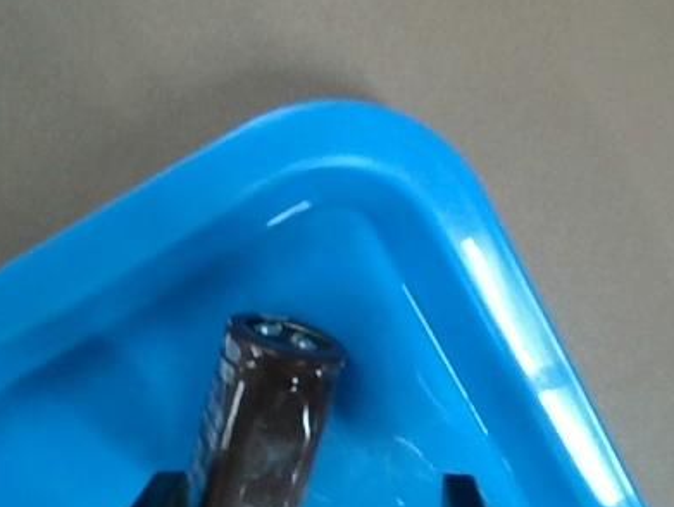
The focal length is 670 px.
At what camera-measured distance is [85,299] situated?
0.138m

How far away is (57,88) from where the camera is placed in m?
0.162

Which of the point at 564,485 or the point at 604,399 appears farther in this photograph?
the point at 604,399

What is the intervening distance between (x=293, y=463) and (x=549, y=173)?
0.097 meters

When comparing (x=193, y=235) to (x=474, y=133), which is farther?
(x=474, y=133)

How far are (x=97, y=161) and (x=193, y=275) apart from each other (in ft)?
0.119

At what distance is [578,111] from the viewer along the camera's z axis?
171 millimetres

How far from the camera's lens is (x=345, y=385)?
0.579ft

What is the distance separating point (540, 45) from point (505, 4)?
0.044 feet

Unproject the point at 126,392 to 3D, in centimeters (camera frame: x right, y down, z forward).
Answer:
(-5.4, 3.6, 17.1)

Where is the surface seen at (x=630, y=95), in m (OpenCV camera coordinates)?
(0.076, -0.041, 0.171)

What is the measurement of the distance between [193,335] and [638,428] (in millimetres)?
128

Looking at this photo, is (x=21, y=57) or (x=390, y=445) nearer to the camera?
(x=21, y=57)

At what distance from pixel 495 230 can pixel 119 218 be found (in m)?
0.077

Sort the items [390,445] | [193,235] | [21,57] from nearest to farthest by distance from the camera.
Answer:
[193,235]
[21,57]
[390,445]

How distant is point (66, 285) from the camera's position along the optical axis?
13.5cm

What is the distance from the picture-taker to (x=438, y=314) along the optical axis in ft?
0.553

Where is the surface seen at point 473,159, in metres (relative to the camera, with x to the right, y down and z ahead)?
(0.035, -0.024, 0.171)

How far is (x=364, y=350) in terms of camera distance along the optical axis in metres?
0.175

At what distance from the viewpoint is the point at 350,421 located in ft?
0.585

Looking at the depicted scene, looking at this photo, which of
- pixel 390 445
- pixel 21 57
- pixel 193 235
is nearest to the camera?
pixel 193 235

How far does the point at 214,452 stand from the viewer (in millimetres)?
152
